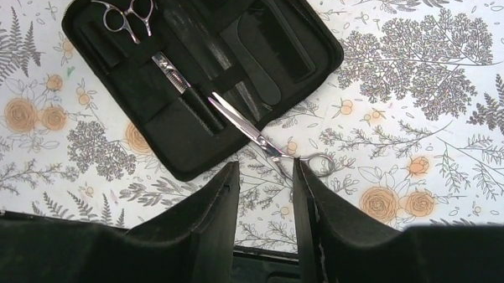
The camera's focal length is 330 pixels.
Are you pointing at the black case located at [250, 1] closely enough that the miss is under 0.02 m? Nope
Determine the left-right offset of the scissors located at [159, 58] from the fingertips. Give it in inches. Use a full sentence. The side offset from the fingertips to the scissors located at [159, 58] works out to 4.3 in left.
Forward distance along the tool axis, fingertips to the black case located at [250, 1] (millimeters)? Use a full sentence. The along-axis distance from the fingertips to the black case located at [250, 1] works out to 214 mm.
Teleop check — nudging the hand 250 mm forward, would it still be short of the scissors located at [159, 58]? Nope
